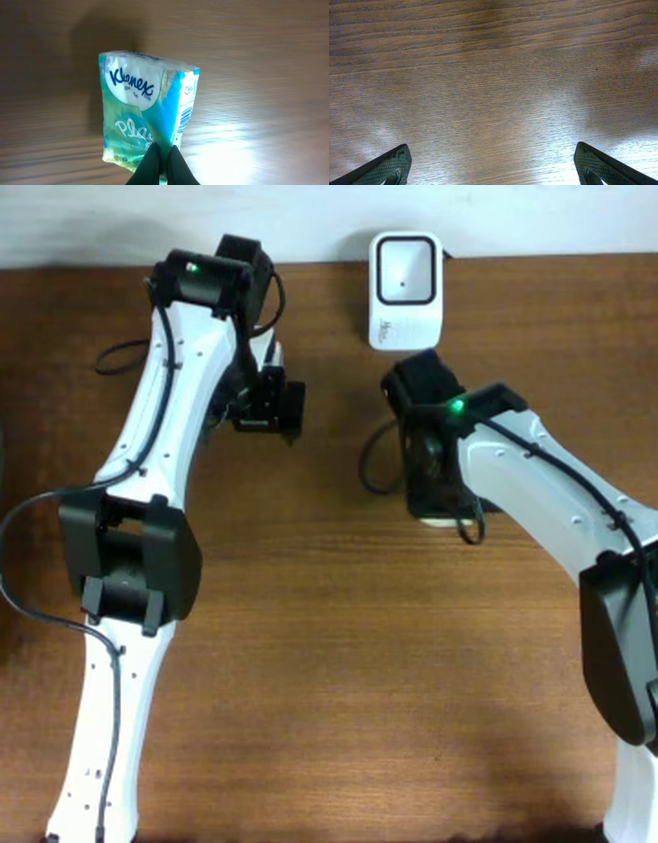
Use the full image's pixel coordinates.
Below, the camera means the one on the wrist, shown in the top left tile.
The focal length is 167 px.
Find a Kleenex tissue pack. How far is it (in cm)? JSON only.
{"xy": [146, 113], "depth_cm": 8.5}
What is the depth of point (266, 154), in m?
0.173
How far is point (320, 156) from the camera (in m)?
0.190
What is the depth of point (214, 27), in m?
0.131
